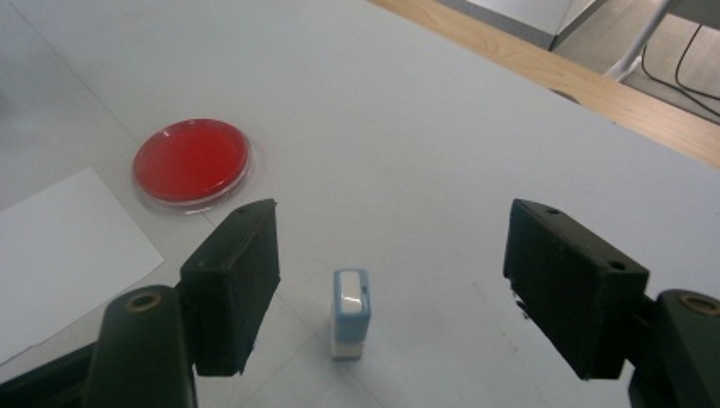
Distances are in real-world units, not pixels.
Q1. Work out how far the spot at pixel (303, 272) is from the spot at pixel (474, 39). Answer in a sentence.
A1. The distance from the spot at pixel (303, 272) to the spot at pixel (474, 39) is 13.7 inches.

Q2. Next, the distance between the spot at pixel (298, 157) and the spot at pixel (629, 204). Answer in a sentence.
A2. Taking depth into account, the spot at pixel (298, 157) and the spot at pixel (629, 204) are 9.5 inches apart.

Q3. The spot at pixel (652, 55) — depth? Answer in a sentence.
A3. The picture puts the spot at pixel (652, 55) at a depth of 59.1 inches.

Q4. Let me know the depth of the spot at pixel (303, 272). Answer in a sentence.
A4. By my estimate, the spot at pixel (303, 272) is 8.7 inches from the camera.

